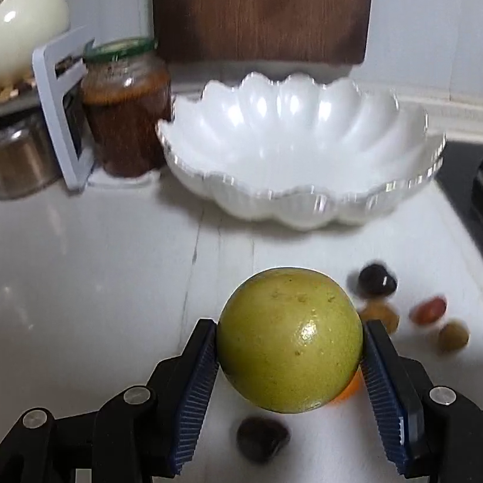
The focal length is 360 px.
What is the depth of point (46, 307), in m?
0.241
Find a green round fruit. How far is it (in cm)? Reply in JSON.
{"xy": [287, 327], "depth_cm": 9.5}
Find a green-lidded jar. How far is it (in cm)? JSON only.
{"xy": [128, 84], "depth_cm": 30.9}
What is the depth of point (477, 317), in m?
0.249
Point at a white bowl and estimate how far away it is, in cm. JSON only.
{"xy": [300, 152], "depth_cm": 41.5}
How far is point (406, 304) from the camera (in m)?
0.259
